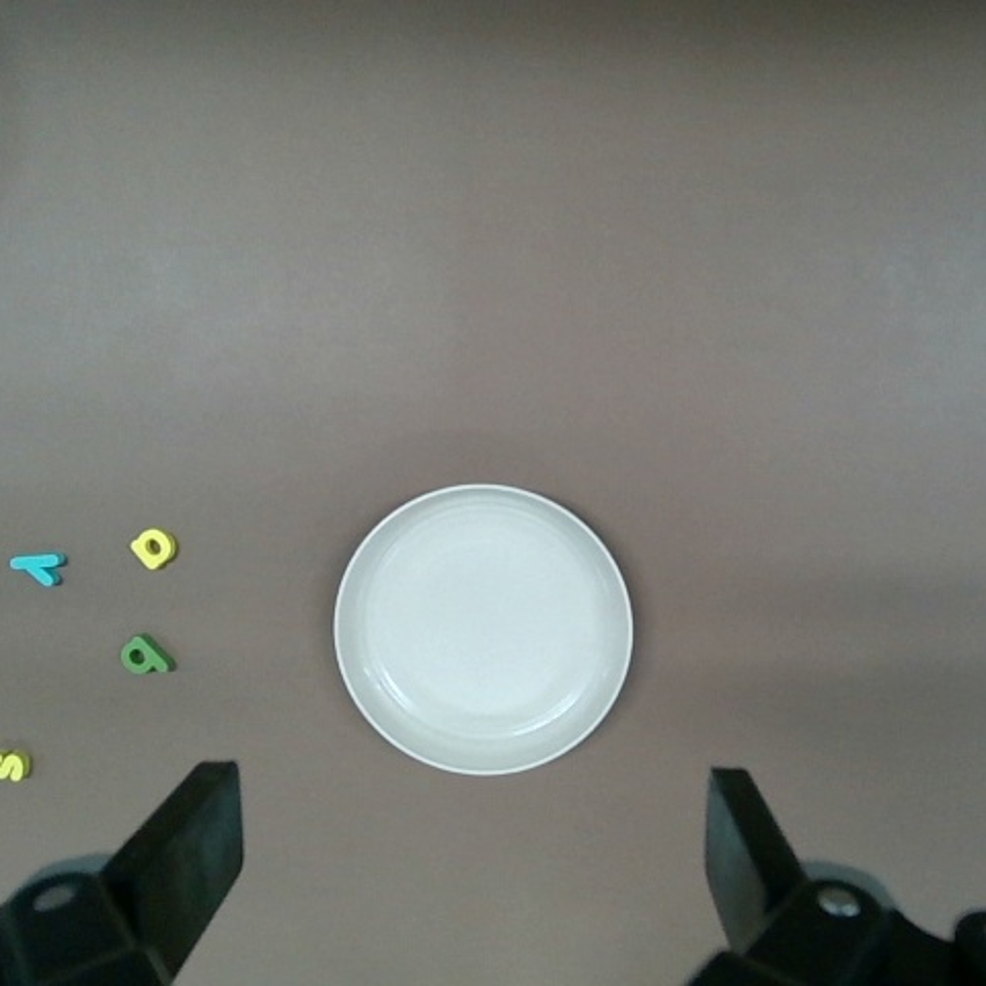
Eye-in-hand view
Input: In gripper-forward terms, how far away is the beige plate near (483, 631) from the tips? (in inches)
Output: 14.9 in ahead.
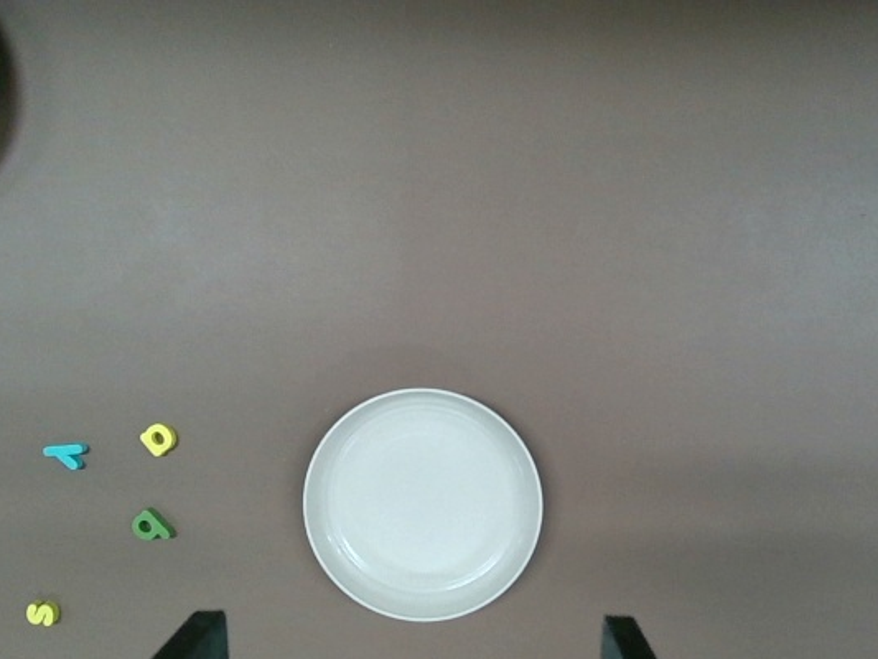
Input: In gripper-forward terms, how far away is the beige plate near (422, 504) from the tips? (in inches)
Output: 14.9 in ahead.
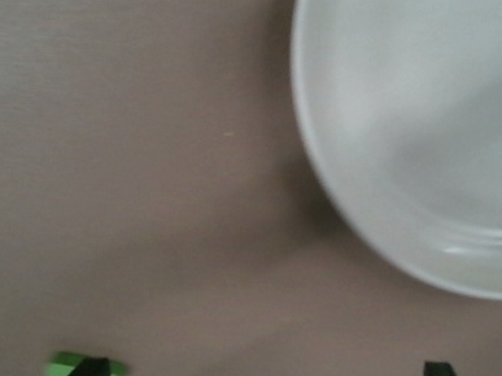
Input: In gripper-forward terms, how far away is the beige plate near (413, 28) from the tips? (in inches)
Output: 2.1 in ahead.
